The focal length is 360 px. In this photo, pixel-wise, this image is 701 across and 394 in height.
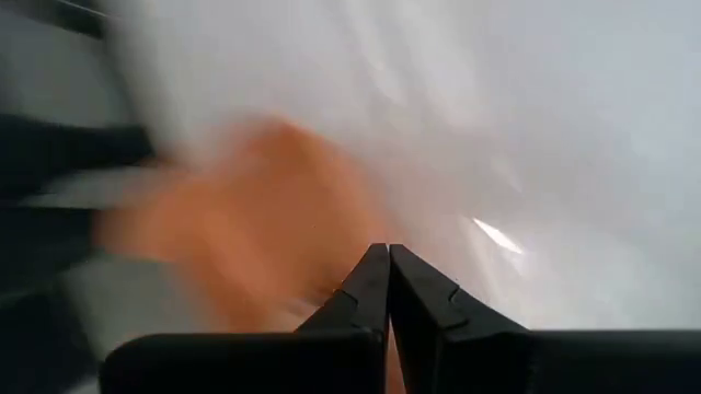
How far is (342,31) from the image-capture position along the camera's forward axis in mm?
232

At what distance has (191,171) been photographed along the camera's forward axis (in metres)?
0.276

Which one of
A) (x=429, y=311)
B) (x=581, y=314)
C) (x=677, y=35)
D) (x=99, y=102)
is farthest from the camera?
(x=99, y=102)

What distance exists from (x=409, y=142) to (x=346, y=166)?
4.5cm

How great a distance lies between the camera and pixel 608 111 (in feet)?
0.655

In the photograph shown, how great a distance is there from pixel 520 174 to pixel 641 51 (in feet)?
0.291

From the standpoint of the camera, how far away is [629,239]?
8.11 inches

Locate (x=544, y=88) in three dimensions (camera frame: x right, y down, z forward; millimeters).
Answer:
(111, -64, 206)

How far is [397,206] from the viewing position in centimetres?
23.9

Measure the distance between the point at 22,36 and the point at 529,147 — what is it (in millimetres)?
414

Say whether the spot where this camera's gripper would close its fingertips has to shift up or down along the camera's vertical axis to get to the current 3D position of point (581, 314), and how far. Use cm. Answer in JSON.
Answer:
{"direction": "down", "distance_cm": 5.4}

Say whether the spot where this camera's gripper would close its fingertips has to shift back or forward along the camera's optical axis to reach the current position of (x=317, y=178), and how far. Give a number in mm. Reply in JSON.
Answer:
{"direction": "forward", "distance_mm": 132}

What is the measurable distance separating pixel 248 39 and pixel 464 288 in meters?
0.227

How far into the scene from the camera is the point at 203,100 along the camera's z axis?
10.42 inches

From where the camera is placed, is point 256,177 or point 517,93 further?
point 256,177

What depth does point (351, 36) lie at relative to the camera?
0.231 metres

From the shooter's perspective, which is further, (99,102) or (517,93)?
(99,102)

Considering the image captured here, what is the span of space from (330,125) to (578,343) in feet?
0.727

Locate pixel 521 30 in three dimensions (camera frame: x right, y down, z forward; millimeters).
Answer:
(97, -98, 205)

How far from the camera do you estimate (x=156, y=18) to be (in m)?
0.265

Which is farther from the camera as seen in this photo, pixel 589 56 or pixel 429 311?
pixel 589 56

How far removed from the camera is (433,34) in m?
0.218

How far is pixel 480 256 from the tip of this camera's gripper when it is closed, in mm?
141

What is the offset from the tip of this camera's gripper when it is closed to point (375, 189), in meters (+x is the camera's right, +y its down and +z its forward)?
(0.003, -0.024, 0.132)

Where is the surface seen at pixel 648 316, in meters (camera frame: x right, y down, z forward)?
(0.175, 0.071, 0.209)

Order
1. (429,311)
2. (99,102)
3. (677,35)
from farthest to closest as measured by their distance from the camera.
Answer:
(99,102)
(677,35)
(429,311)

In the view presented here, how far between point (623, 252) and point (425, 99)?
0.491 feet
